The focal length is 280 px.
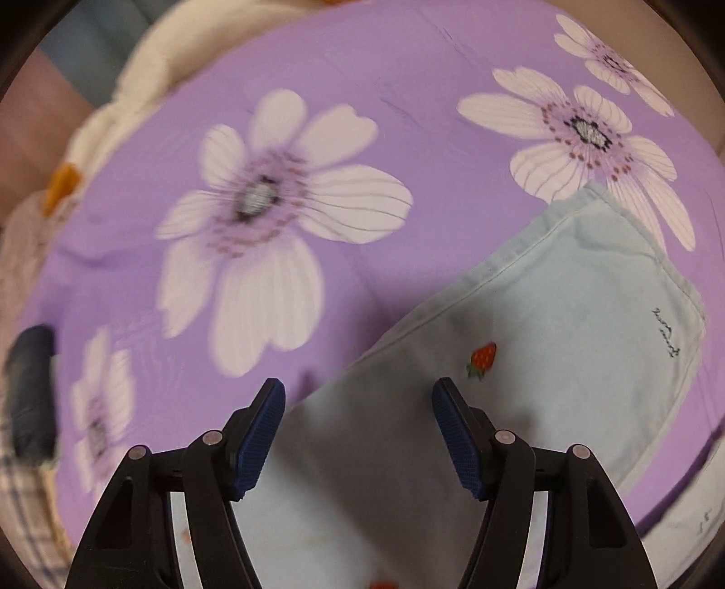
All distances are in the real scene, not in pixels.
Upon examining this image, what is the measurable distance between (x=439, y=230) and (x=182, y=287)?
0.206 m

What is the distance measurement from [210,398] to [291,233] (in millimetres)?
130

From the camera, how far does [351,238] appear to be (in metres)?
0.174

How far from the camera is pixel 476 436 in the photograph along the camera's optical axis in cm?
7.8

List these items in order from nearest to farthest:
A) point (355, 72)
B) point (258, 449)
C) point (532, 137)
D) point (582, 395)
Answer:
1. point (258, 449)
2. point (582, 395)
3. point (532, 137)
4. point (355, 72)

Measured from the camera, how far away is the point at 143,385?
0.618 ft

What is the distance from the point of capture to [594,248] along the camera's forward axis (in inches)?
5.14

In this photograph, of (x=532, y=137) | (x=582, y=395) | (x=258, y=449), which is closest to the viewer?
(x=258, y=449)

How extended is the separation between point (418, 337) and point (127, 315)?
28.4 centimetres

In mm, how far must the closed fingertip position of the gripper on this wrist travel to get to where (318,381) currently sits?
36

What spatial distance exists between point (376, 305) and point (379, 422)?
2.54 inches

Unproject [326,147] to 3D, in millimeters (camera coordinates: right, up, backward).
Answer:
(-30, 138, -206)

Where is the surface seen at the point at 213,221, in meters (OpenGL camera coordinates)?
(-0.132, 0.080, -0.215)

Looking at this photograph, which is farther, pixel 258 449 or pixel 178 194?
pixel 178 194

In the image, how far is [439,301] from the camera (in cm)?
14.7

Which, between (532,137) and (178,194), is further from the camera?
(178,194)

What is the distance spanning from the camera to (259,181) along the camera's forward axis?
0.214m

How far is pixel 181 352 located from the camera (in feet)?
0.610

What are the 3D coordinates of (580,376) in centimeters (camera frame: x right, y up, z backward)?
(12.0, -3.5, -11.7)

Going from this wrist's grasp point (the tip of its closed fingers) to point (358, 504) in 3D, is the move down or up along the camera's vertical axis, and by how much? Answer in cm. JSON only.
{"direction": "down", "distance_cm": 6.9}

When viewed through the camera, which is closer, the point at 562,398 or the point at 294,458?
the point at 562,398

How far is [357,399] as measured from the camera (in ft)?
0.465

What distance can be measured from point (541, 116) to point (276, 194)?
247mm

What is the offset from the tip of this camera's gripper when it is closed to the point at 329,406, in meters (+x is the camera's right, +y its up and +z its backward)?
(-0.019, -0.014, -0.015)

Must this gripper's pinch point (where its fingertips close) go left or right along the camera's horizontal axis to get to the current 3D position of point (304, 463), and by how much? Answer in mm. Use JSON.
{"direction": "left", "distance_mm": 34}

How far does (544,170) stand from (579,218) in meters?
0.045

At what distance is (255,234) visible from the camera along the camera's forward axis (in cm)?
19.7
